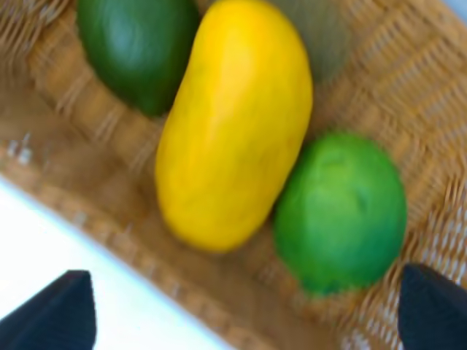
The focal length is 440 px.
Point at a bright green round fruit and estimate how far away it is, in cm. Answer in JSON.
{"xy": [342, 211], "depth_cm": 20.4}
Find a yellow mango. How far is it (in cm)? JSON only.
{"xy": [233, 124], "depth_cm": 18.4}
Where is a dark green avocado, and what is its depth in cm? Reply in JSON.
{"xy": [139, 47], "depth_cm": 19.4}
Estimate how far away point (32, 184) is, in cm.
18.0
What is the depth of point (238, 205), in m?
0.200
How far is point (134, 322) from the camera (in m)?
0.261
